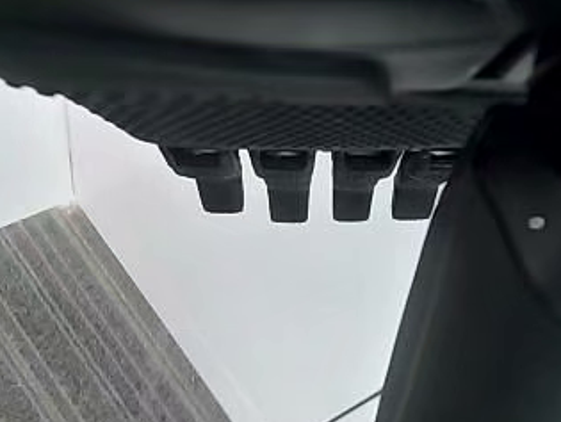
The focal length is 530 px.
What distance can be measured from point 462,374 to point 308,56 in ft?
0.113

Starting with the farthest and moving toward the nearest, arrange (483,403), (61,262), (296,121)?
1. (61,262)
2. (296,121)
3. (483,403)

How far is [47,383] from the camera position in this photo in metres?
0.599

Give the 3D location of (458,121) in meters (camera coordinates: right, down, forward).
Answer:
(0.021, -0.010, 0.062)

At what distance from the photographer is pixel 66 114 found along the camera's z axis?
609mm

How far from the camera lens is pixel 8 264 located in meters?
0.664

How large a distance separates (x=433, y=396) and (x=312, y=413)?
1.370ft

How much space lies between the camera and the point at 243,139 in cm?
8.0

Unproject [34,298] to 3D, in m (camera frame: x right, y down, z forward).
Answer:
(-0.291, 0.105, 0.648)

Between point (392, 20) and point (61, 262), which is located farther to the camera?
point (61, 262)

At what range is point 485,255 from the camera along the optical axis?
48mm

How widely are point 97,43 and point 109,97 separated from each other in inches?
0.40

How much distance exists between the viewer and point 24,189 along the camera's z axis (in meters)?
0.662

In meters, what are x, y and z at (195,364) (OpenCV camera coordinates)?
(-0.105, 0.187, 0.640)

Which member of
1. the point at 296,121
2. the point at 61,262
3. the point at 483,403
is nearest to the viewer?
the point at 483,403

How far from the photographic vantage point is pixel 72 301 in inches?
25.87

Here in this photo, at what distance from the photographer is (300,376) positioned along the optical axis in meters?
0.430

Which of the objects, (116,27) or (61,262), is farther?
(61,262)

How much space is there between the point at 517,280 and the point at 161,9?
4.0 centimetres

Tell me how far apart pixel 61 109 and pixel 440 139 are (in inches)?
23.41

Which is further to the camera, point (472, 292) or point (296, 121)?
point (296, 121)

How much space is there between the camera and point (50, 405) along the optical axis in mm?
587

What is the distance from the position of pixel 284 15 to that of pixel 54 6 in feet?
0.069
